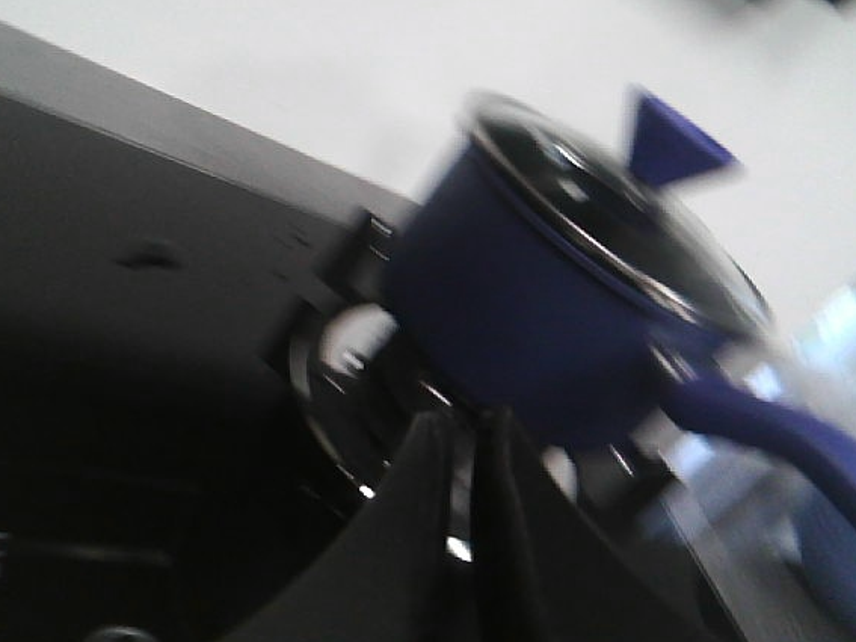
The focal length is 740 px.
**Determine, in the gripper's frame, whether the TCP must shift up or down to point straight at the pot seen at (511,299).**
down

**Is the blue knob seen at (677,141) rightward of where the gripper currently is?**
yes

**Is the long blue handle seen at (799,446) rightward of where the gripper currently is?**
yes

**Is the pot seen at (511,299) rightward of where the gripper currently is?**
yes

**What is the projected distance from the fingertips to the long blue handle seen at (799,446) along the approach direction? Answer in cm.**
9 cm

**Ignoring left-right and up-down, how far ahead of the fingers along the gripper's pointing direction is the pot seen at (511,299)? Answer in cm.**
15 cm

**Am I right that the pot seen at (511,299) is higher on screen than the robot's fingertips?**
yes

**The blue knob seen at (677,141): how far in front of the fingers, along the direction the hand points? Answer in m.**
0.21 m

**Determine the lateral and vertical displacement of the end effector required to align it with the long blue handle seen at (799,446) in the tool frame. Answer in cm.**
10 cm to the right / 6 cm down

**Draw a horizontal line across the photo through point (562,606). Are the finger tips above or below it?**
above

